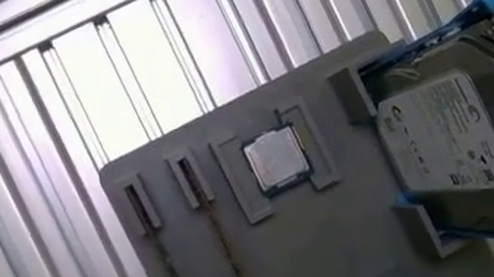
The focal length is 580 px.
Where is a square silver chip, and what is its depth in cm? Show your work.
Location: (276, 157)
Edges: (265, 134), (288, 183)
Apparent span = √((288 - 265)² + (183 - 134)²) = 54 px
Physical span ≈ 3.4 cm
Depth = focal length · physical span / apparent span = 580 · 3.4 / 54 = 36.5 cm
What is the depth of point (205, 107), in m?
0.376
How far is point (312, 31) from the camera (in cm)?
37.7
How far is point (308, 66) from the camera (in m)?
0.372
